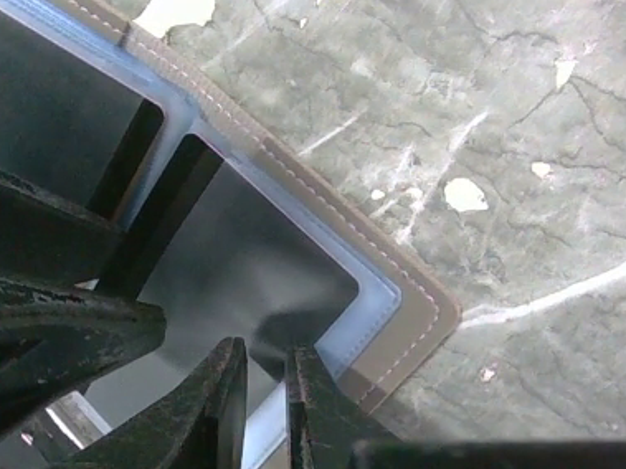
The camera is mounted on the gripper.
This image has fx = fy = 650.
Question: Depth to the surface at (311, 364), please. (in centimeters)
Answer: ~12.5 centimeters

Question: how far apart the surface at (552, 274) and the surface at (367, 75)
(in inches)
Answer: ~2.2 inches

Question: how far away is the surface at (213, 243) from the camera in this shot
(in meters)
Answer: ~0.159 meters

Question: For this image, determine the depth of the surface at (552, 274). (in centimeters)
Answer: ~12.7 centimeters

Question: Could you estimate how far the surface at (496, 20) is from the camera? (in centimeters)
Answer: ~12.4 centimeters

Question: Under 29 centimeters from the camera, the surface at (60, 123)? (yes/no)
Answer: yes

